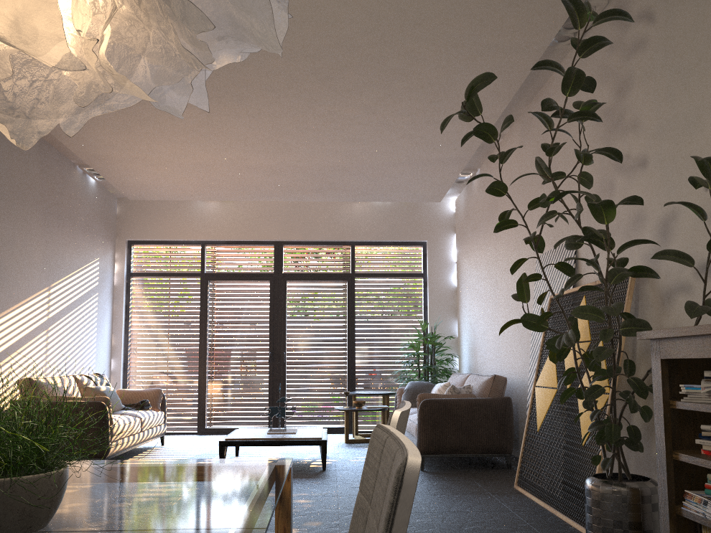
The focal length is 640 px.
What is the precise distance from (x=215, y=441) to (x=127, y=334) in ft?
7.43

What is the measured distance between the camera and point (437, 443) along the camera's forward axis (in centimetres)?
601

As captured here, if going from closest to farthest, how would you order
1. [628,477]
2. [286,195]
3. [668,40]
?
[628,477], [668,40], [286,195]

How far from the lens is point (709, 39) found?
3336 mm

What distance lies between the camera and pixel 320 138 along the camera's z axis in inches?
269

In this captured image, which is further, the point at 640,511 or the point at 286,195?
the point at 286,195

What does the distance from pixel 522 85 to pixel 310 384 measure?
5470 millimetres

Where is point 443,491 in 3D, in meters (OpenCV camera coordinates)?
(0.71, 1.81, 5.02)

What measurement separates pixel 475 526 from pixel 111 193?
7.50m

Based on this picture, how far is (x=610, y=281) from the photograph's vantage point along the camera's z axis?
3223 mm

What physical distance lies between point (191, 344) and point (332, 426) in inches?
96.6

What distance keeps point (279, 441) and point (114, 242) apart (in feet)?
16.1

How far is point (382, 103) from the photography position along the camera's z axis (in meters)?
5.96

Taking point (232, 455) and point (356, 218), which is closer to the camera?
point (232, 455)

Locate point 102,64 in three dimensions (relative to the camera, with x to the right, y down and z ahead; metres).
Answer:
(-0.53, -0.43, 1.37)

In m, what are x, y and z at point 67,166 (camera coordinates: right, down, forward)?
(-3.51, -1.22, 7.83)

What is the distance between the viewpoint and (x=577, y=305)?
15.7ft

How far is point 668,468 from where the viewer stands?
2.86 meters

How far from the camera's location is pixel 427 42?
4.86 meters

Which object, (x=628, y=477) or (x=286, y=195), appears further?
(x=286, y=195)

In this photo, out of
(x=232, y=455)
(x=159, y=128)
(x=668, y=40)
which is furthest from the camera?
(x=232, y=455)

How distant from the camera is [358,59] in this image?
5111 millimetres

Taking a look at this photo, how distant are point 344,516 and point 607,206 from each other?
261 centimetres
